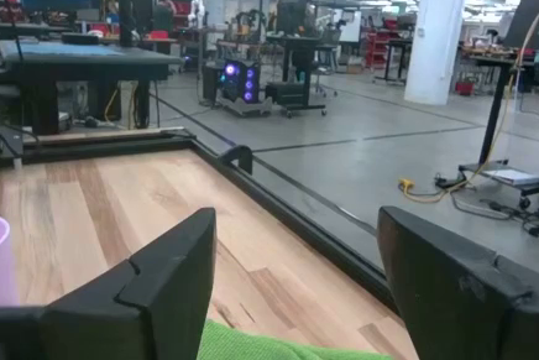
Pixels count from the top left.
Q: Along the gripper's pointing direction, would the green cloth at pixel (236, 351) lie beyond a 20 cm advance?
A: no
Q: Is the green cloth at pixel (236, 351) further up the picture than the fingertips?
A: no
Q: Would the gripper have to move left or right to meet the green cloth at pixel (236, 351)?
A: left
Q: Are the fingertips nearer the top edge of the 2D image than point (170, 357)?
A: yes
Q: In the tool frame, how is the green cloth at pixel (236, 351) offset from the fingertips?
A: 2.4 cm left, 15.3 cm down, 9.8 cm forward
